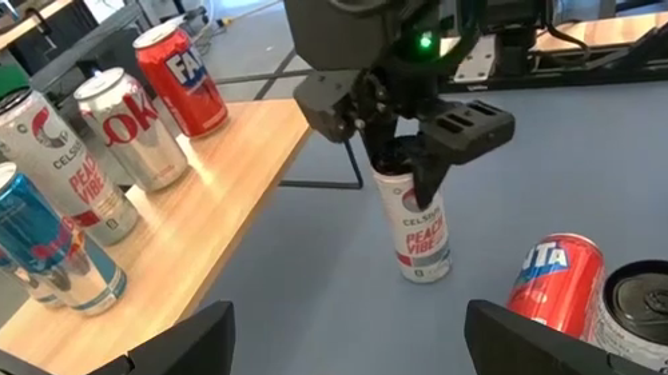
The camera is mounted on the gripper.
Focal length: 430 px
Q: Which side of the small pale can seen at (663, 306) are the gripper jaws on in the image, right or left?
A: left
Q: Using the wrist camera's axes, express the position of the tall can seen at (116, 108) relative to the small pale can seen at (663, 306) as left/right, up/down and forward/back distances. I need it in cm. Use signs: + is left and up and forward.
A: [36, 16, 18]
